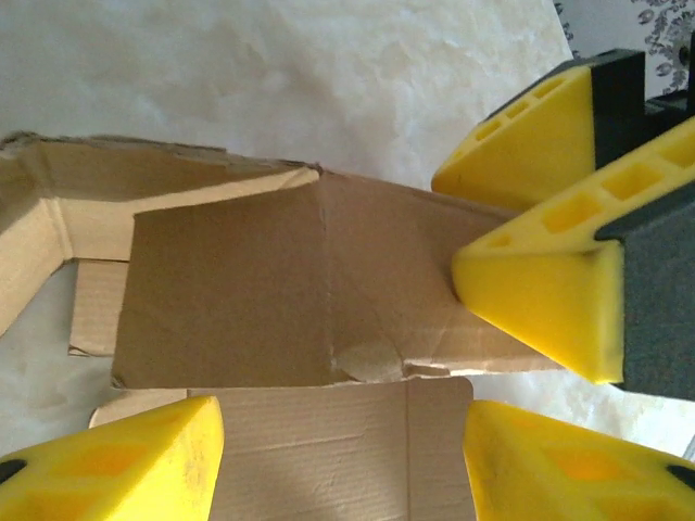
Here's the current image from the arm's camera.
what is distance of point (299, 416) to the camera 24.6 centimetres
Which is the more distant of point (547, 427) and point (626, 66)? Point (626, 66)
What's nearer the camera in this picture, point (395, 395) or point (280, 224)? Point (280, 224)
is point (619, 232) further away than 10 centimetres from cam No
How far from the camera would you say point (447, 361) is? 9.8 centimetres
